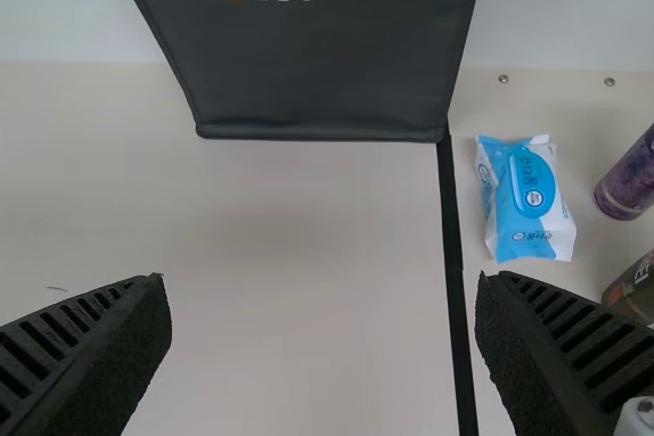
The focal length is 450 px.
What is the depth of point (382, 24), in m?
0.400
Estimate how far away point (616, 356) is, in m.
0.078
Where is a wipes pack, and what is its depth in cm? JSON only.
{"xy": [530, 223], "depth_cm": 43.9}
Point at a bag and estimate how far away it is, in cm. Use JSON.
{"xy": [275, 60], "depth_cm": 43.9}
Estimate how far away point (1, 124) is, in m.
0.545
